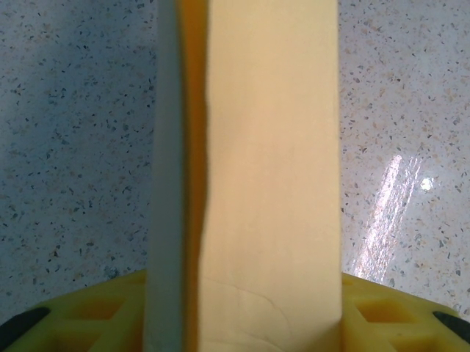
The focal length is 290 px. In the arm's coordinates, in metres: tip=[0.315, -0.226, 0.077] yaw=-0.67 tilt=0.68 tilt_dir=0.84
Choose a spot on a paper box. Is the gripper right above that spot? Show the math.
Paper box: pixel (272, 184)
Going straight down, the gripper lands at: (238, 280)
Error right in the image: about 0.004 m
Error up in the image: about 0.024 m
Image right, in the arm's axes = (cos(yaw), sin(yaw)) = (cos(-0.67), sin(-0.67)) = (0.784, -0.621)
Image up, in the arm's axes = (-sin(yaw), cos(yaw)) = (0.621, 0.784)
Move = error right * image right + error up * image up = 0.004 * (0.784, -0.621) + 0.024 * (0.621, 0.784) = (0.018, 0.016) m
Target = tip + move = (0.315, -0.226) + (0.018, 0.016) = (0.333, -0.210) m
Distance to move = sqrt(0.018^2 + 0.016^2) = 0.024 m
Lined up (within 0.02 m)? 0.024 >= 0.02, so no
